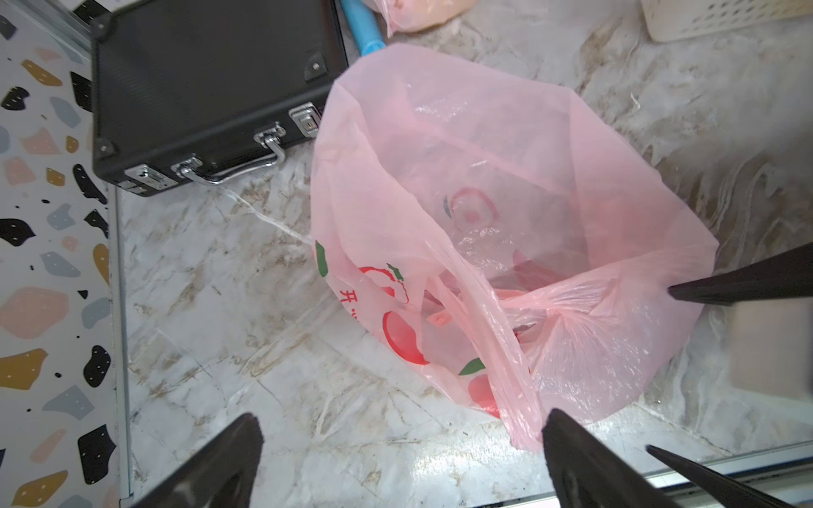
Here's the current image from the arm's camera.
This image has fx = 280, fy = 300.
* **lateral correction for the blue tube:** Left.
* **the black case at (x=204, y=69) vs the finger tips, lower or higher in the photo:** Higher.
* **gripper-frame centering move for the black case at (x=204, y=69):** Left 206 mm, up 124 mm.
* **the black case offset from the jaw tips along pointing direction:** 290 mm.
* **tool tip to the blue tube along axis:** 320 mm.
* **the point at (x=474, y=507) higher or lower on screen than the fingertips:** Lower.
